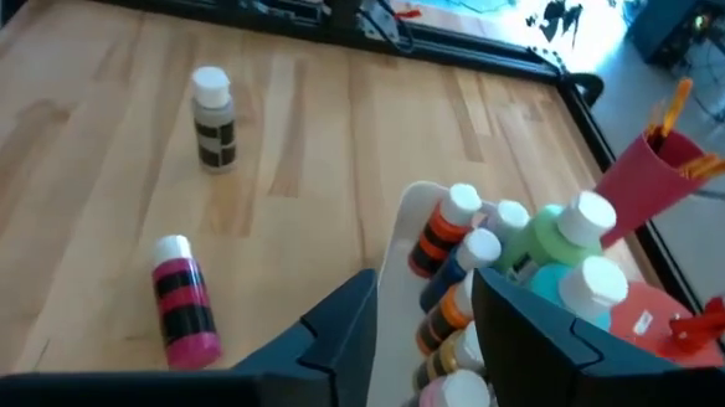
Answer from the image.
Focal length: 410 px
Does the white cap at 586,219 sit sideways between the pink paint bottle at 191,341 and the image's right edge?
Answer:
yes
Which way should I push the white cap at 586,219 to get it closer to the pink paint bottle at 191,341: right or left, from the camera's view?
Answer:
left
